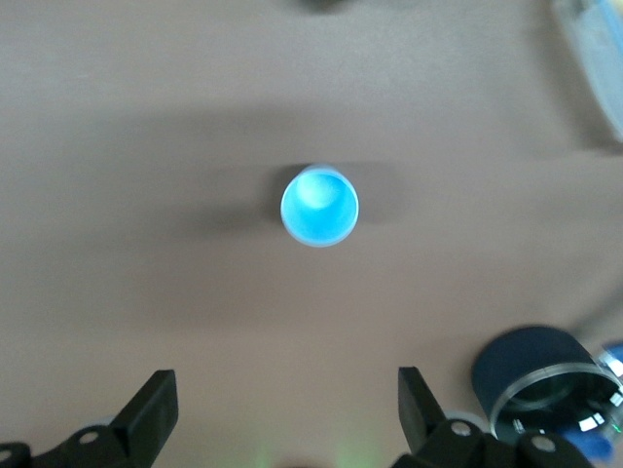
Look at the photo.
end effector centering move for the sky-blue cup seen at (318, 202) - Right by 19 millimetres, up by 65 millimetres
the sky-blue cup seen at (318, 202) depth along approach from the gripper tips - 297 millimetres
